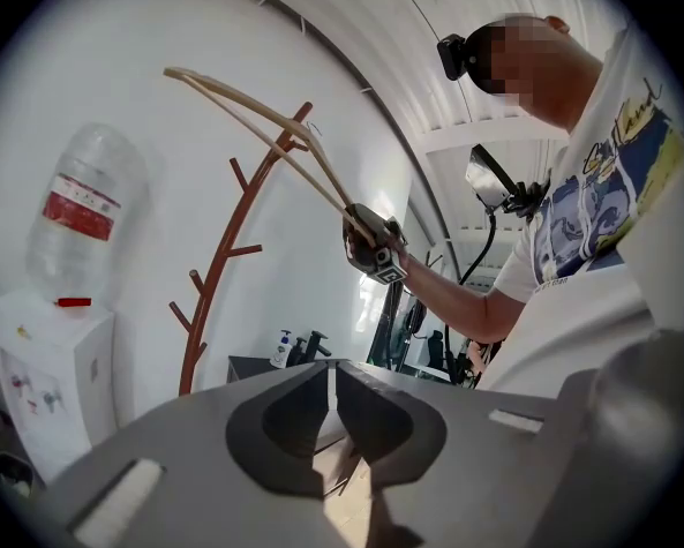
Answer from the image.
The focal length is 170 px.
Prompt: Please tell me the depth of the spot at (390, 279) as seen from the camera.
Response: Measured from the camera, the spot at (390, 279) is 15.0 inches away.

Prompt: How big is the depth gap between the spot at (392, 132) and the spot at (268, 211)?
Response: From the viewpoint, the spot at (392, 132) is farther than the spot at (268, 211) by approximately 26.5 inches.

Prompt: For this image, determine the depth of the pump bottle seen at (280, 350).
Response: From the viewpoint of this photo, the pump bottle seen at (280, 350) is 26.9 inches away.

